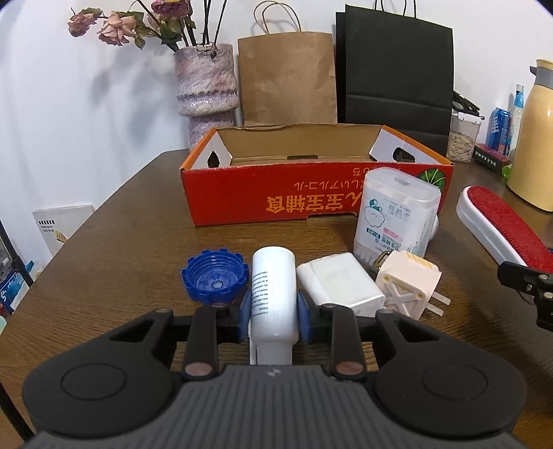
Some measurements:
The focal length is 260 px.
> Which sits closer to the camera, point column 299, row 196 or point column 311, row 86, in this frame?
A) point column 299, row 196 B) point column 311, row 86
A) point column 299, row 196
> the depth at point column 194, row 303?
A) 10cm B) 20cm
B) 20cm
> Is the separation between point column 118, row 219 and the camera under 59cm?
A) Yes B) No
A) Yes
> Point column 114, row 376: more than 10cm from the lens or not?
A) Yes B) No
B) No
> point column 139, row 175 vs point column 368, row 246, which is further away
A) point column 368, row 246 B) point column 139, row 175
B) point column 139, row 175
